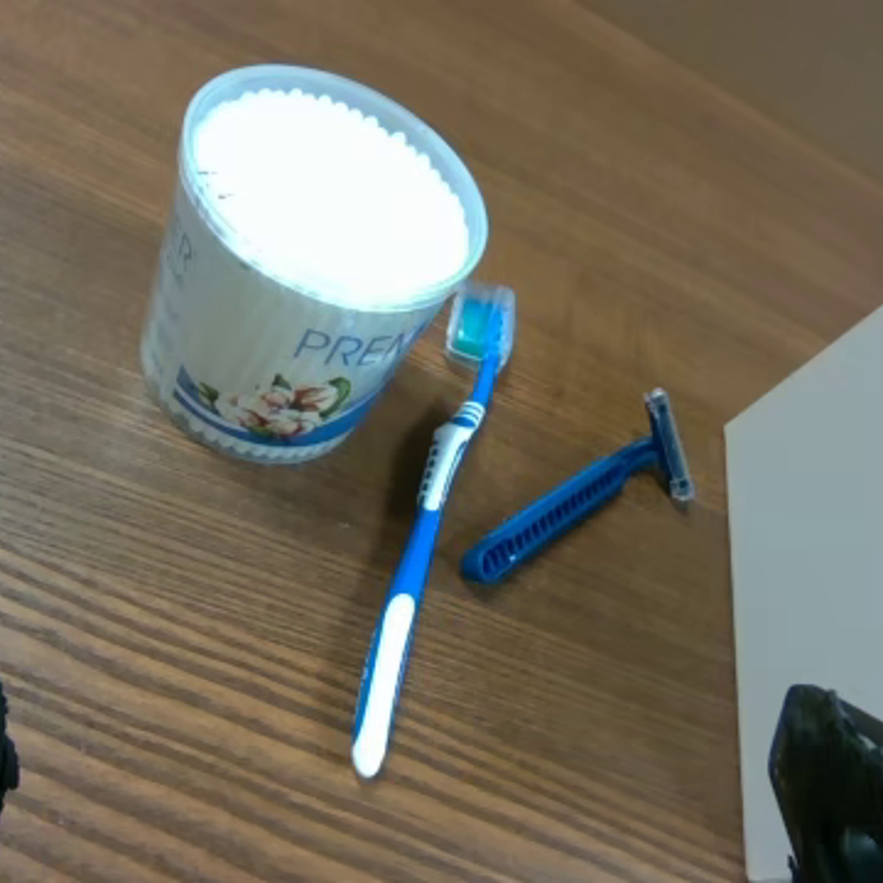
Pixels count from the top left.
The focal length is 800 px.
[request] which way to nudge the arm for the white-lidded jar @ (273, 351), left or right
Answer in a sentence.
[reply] Pretty sure it's left.
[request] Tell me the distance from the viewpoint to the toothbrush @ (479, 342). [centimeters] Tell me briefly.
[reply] Approximately 29.8 cm.
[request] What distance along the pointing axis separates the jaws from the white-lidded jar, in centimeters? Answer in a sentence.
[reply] I'd say 11.7 cm.
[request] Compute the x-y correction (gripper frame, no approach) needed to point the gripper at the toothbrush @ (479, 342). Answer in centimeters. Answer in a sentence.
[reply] Move the gripper 3.1 cm to the right and 2.5 cm down.
